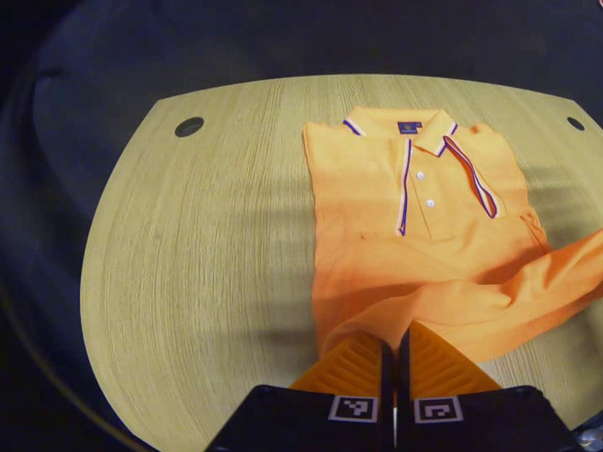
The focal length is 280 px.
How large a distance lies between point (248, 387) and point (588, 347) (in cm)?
38.1

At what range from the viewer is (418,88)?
44.4cm

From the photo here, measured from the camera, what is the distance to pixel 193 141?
0.417 metres

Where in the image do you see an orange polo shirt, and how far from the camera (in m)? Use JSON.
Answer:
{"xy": [420, 226], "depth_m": 0.280}

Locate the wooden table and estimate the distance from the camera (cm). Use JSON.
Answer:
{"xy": [206, 256], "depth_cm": 29.5}

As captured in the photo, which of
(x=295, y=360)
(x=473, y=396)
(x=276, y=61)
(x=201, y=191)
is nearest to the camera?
(x=473, y=396)

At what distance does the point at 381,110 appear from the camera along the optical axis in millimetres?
396

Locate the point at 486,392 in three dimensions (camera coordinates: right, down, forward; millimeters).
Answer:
(52, 64, 57)

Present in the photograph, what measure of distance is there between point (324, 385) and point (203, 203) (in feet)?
0.985

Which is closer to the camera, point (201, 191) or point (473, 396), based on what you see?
point (473, 396)

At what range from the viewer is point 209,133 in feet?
1.394

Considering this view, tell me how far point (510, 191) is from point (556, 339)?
0.754ft

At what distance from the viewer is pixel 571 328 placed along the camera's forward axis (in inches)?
6.89

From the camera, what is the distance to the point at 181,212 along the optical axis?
33.5 cm

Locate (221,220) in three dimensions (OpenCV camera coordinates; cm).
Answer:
(-9.7, -0.6, 31.9)

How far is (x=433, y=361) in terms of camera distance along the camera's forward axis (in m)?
0.094

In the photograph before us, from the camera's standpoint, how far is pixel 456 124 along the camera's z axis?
36.1cm

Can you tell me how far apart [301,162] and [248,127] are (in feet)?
0.459

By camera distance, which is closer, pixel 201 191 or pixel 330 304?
pixel 330 304
